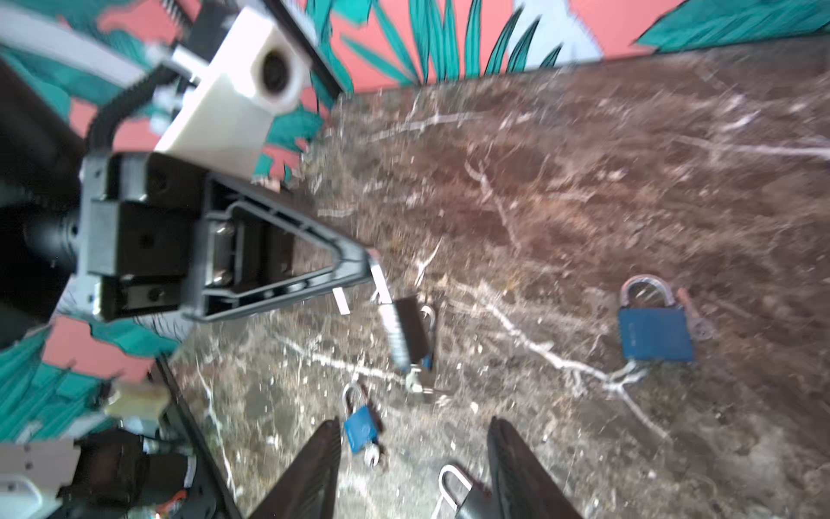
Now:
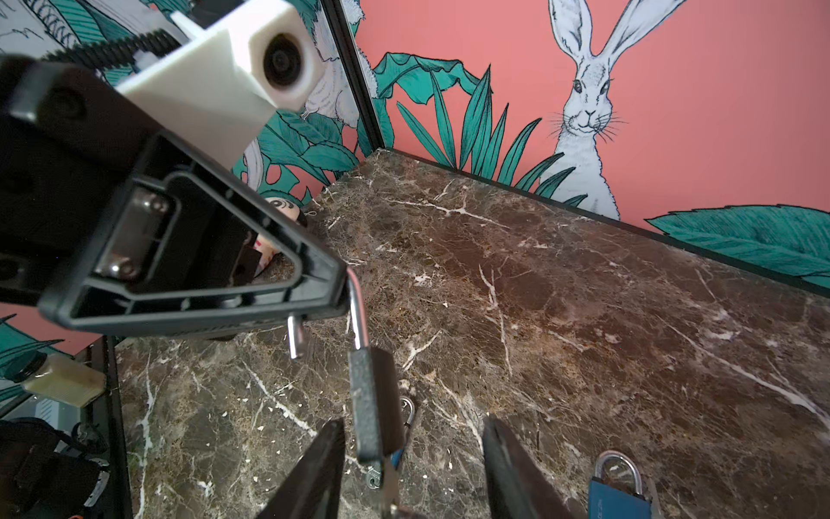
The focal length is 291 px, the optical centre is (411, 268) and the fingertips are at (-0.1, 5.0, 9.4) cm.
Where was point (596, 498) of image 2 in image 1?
[626, 323]
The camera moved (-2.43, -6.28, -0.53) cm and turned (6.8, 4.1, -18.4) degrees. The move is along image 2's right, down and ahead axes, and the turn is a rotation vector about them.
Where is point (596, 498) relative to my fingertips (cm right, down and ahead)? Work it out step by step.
Same point in image 1: (626, 323)
Lens distortion: small, but non-square pixels can throw off triangulation
Depth ≈ 25.5 cm
Right of the camera ≈ 16.3 cm
Down from the camera ≈ 18.9 cm
Offset = (right, down, depth) - fingertips = (16.3, 18.9, 25.5) - (-0.1, 5.0, 9.4) = (16.4, 13.9, 16.1) cm
Between the fingers? no
